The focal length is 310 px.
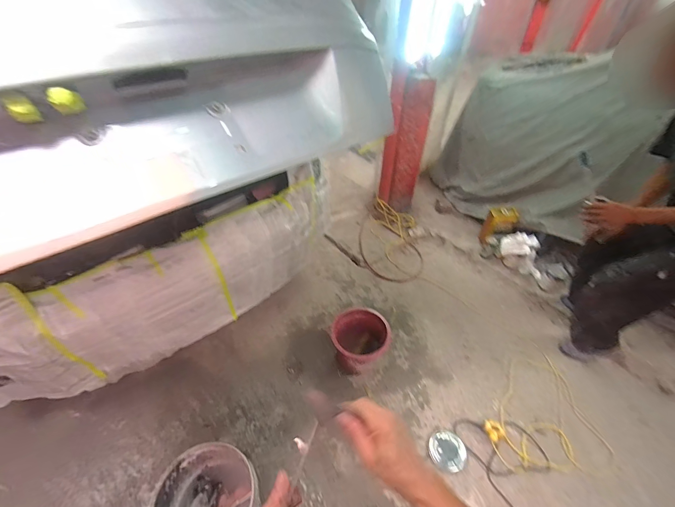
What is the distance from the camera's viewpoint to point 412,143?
6.444ft

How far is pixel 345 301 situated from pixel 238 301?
0.61 metres

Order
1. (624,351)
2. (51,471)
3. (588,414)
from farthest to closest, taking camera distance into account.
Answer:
(624,351)
(588,414)
(51,471)

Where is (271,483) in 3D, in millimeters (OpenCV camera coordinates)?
(-256, 886, 1203)

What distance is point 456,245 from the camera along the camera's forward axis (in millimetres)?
2144

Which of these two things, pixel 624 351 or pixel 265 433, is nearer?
pixel 265 433

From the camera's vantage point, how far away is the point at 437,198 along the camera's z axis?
235.7 centimetres

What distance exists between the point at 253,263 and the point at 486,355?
124.5 centimetres

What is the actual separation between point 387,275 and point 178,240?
1226mm

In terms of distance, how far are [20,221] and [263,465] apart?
1.20 m

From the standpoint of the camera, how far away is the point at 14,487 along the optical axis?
3.691 ft

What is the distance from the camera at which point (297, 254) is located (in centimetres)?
160.2

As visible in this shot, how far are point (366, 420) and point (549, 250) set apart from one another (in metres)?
2.09

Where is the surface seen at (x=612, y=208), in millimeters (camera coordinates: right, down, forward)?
(1060, -174, 1201)

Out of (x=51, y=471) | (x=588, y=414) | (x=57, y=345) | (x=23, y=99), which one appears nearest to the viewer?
(x=23, y=99)

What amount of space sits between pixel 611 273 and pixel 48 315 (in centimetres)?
213.3

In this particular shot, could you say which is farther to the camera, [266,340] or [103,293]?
[266,340]

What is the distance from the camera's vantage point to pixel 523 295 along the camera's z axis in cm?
189.5

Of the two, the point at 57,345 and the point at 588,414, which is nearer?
the point at 57,345

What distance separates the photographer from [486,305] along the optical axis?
1836 millimetres

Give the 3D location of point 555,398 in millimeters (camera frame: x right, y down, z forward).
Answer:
(1031, 685, 1475)

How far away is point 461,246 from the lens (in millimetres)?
2129

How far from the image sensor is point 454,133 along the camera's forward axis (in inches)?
87.46
